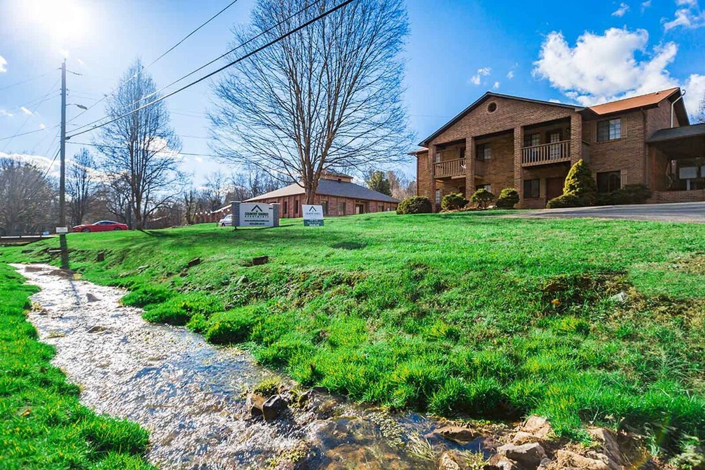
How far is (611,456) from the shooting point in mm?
2268

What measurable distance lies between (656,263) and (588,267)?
947 millimetres

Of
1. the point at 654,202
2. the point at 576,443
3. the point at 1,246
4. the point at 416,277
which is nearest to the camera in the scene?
the point at 576,443

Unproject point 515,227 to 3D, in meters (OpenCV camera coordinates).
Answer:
(4.70, -0.22, 9.69)

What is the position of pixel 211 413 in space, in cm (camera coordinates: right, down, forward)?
(-142, 180, 338)

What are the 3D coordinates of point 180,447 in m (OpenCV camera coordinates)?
(-1.46, 1.80, 2.85)

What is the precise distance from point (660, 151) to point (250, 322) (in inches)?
1027

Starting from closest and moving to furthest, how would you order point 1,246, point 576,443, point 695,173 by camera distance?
point 576,443, point 695,173, point 1,246

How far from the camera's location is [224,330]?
18.4 ft

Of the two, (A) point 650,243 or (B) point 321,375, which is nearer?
(B) point 321,375

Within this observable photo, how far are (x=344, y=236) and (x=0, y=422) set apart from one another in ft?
29.7

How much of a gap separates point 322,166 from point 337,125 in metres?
2.57

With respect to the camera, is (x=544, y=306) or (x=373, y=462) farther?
(x=544, y=306)

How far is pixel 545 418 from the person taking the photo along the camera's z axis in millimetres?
2758

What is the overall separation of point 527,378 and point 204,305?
603 centimetres

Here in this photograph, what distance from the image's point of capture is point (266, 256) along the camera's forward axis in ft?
29.7

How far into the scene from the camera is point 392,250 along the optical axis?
8023 mm

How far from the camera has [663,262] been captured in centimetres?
500

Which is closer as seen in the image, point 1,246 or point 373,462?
point 373,462

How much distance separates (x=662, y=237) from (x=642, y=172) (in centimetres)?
1658

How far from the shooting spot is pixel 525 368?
11.4 ft

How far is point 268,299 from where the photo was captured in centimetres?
680

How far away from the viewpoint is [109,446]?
9.04 feet
